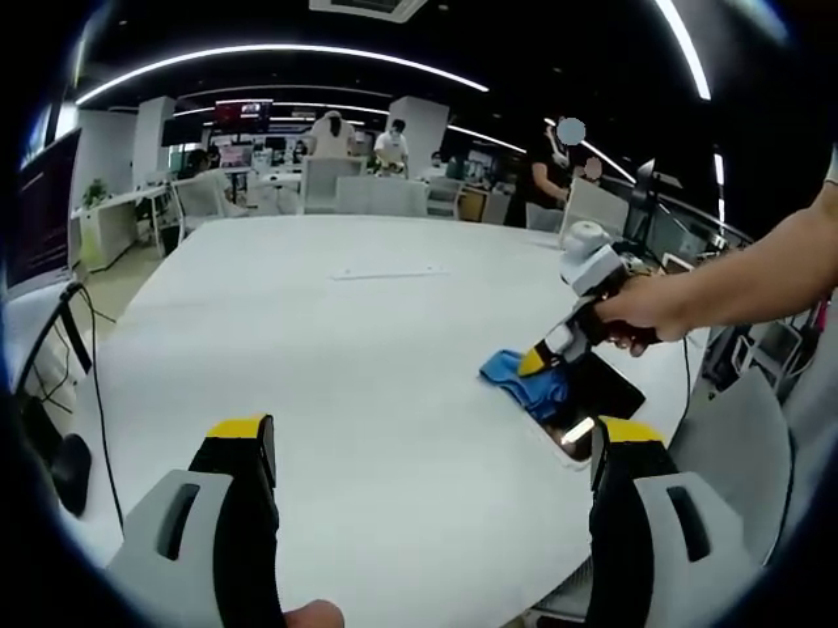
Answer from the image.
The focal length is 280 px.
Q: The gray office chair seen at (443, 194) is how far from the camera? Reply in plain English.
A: Roughly 130.9 in.
